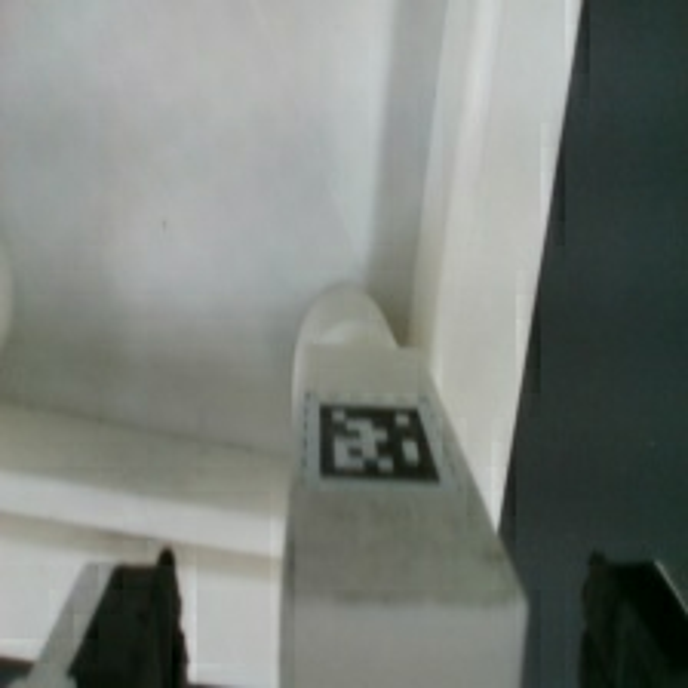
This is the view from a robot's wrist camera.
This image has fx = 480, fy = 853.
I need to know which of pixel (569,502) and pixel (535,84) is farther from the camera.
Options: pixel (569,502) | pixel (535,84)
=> pixel (569,502)
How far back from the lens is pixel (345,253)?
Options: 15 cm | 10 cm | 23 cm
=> 15 cm
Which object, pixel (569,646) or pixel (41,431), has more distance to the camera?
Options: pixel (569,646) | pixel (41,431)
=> pixel (569,646)
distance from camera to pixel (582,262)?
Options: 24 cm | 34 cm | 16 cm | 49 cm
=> 16 cm
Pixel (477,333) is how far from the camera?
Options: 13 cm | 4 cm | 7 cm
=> 13 cm
